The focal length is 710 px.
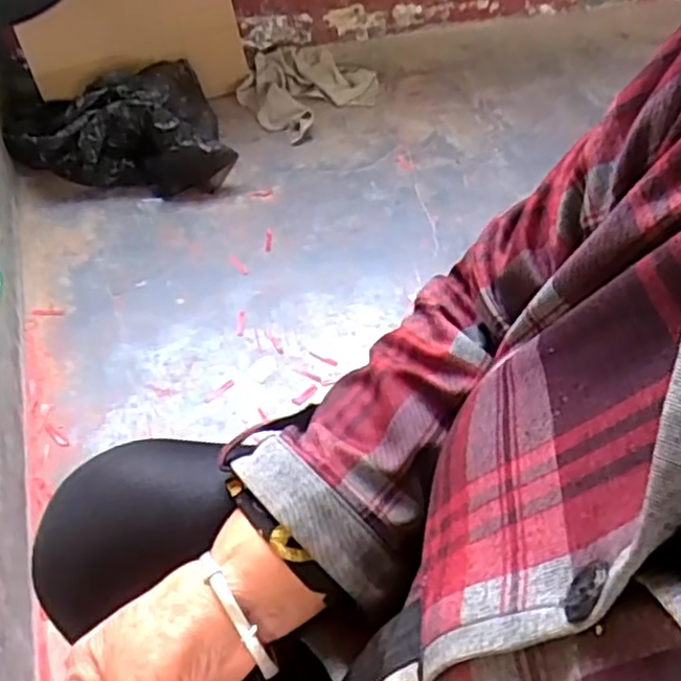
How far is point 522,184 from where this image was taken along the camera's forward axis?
1.344 metres

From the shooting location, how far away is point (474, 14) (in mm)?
1749

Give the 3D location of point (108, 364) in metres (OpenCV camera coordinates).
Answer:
(-0.344, 0.035, 1.041)

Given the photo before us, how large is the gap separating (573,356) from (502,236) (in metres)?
0.133

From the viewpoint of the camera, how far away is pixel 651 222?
22.9 cm

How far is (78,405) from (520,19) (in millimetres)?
1481

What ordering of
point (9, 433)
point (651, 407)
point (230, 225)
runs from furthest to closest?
1. point (230, 225)
2. point (9, 433)
3. point (651, 407)

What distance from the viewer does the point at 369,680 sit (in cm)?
30.7

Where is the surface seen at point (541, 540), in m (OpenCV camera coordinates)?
(0.061, 0.061, 0.220)

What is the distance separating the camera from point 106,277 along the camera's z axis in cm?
116.7

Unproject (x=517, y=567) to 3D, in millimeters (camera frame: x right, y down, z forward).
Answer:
(54, 70, 223)

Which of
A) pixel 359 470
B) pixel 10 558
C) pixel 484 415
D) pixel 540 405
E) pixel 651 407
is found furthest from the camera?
pixel 10 558

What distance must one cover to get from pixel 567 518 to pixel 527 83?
1.604 meters

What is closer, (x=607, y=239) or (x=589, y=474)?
(x=589, y=474)

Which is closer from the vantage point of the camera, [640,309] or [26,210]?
[640,309]

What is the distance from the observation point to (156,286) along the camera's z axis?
1152 millimetres

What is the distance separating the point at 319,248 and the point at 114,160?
0.427m

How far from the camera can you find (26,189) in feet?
4.365

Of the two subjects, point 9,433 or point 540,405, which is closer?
point 540,405

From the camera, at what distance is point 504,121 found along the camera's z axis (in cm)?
149.7

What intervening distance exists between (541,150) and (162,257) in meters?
0.800

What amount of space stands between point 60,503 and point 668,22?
6.608 ft

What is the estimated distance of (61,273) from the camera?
3.842ft
